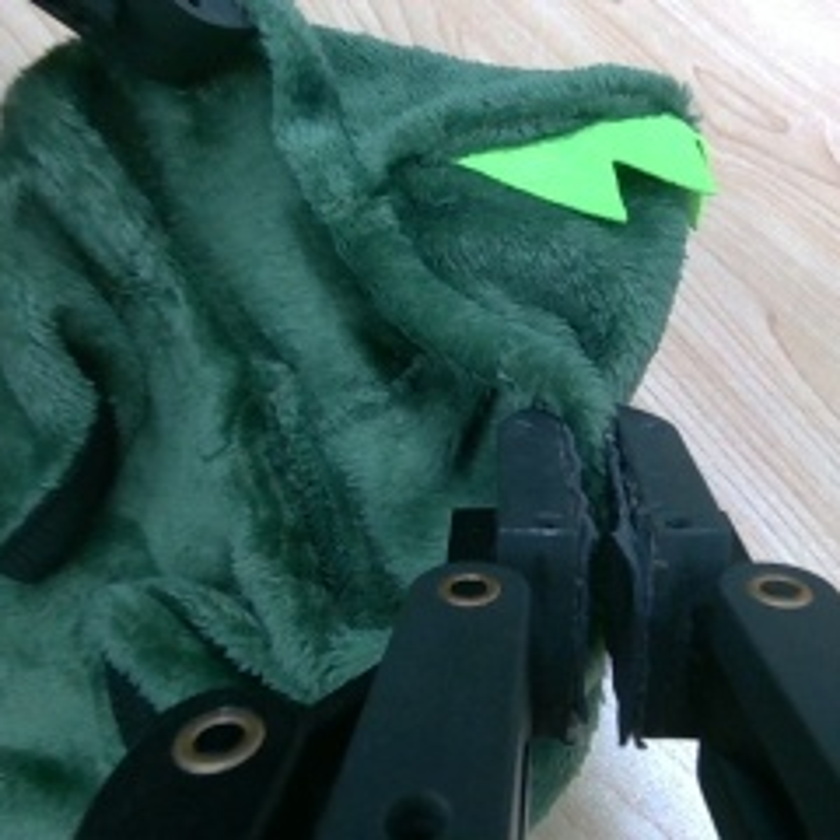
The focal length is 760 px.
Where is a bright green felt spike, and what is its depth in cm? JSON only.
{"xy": [593, 166], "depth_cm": 9.3}
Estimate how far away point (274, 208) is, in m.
0.119
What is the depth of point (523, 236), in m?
0.093
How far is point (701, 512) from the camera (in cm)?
7.8
